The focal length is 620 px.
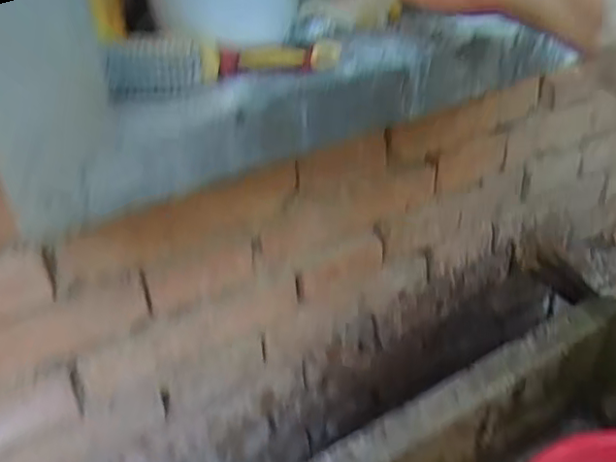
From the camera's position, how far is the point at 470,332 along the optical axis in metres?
0.917

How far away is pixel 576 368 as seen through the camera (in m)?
0.837

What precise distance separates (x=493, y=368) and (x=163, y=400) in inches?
16.06

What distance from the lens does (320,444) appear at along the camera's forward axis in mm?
829

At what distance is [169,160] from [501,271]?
2.091 feet

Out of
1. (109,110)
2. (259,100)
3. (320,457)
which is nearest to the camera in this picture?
(109,110)

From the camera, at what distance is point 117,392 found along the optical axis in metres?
0.603

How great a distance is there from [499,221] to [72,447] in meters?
0.598

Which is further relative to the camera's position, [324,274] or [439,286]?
[439,286]

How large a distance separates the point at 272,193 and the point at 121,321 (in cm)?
18.7

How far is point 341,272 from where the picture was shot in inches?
28.33

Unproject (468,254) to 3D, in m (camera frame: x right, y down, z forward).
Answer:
(0.223, 0.033, 0.859)

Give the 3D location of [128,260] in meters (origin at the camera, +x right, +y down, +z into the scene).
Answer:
(-0.162, 0.027, 0.559)

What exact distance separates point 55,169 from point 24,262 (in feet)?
0.589

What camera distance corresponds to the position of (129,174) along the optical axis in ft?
1.255

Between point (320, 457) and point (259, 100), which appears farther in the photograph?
point (320, 457)

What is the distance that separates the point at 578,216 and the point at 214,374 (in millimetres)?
611

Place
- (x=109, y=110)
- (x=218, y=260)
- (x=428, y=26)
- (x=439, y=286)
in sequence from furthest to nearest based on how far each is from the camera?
1. (x=439, y=286)
2. (x=218, y=260)
3. (x=428, y=26)
4. (x=109, y=110)

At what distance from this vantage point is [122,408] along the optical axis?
24.18 inches

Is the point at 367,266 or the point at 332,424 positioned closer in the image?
the point at 367,266

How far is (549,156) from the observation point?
82.9cm

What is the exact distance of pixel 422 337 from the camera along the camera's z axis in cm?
86.3

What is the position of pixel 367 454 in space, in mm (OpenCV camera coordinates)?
(66, 249, 687)
